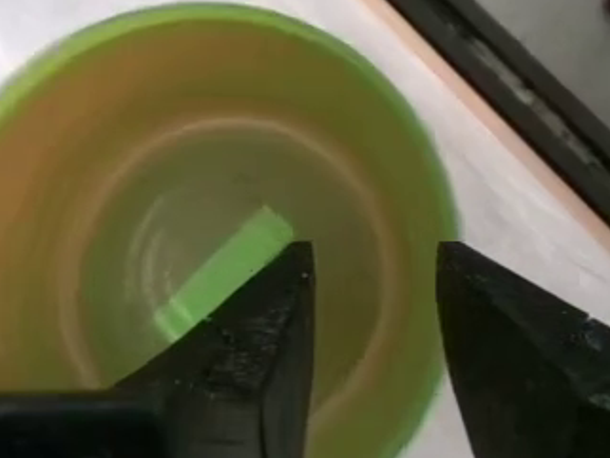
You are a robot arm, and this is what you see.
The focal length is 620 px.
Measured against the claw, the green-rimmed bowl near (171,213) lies left.
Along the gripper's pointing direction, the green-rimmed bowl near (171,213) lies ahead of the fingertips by 0.05 m.
